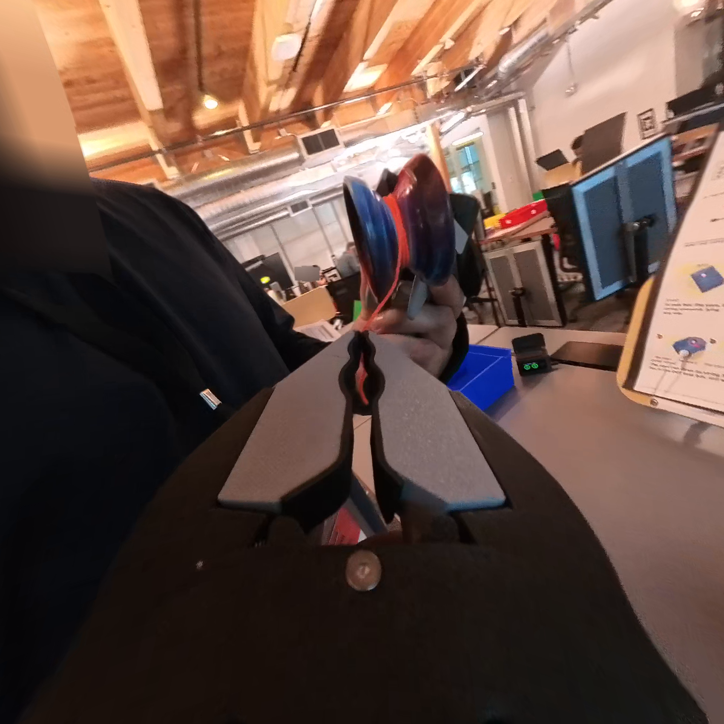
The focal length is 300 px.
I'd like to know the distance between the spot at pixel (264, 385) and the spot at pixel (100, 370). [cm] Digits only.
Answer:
13.3
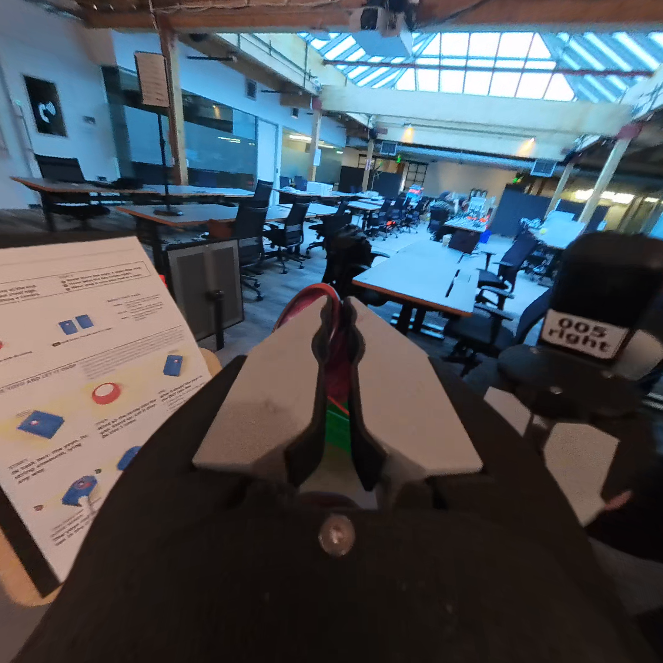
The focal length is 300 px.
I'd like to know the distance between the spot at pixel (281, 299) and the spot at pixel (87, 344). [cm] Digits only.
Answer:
290.5
